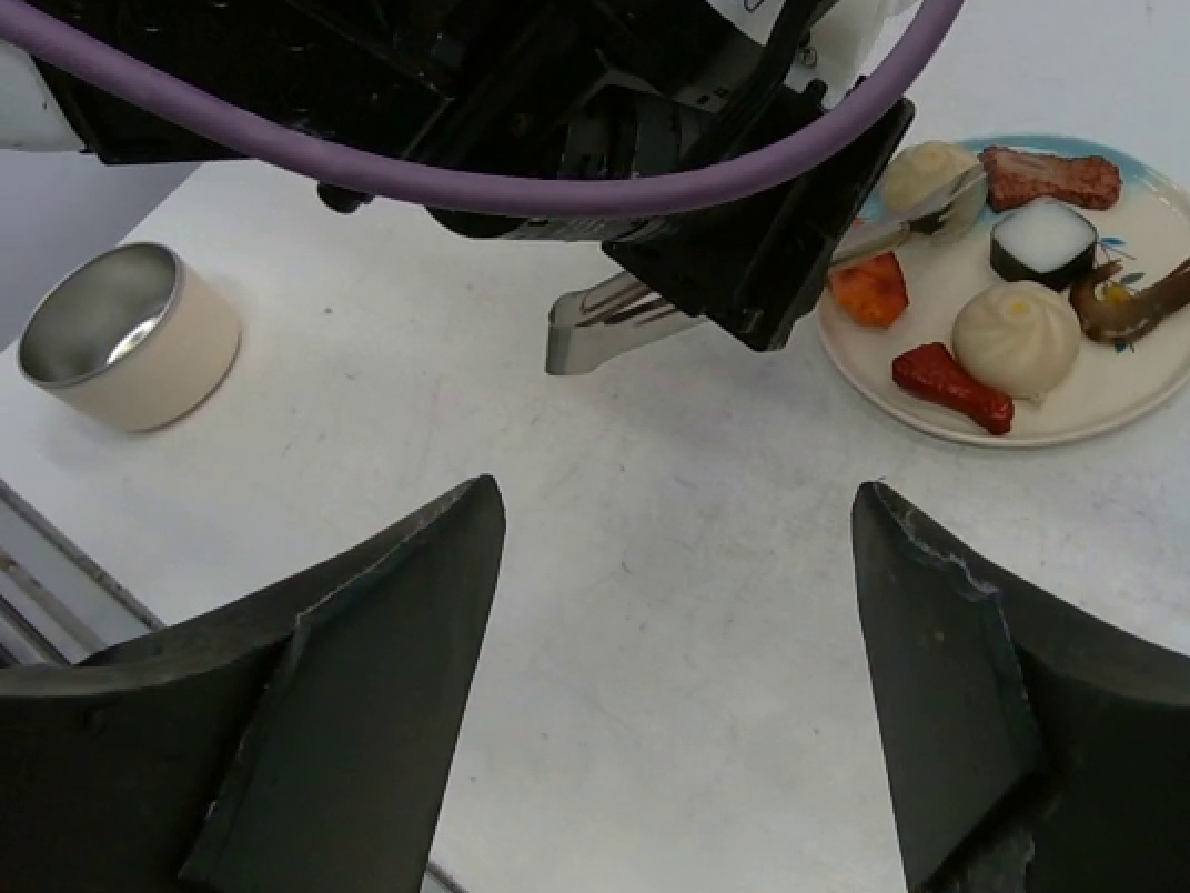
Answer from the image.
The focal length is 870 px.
[request] If the food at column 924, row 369 were picked up and set down at the plate at column 1157, row 225, which way would it have moved across the image: left or right?
[reply] right
[request] I need to know whether the white dumpling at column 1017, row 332 is too wide for fingers that open to 3.3 inches. Is it?
[reply] No
[request] As seen in the frame, should the food be carried up or down to reach the plate at column 1157, row 225?
[reply] up
[request] Which way, right or left, should the white dumpling be shifted to be centred horizontally in the image?
[reply] left
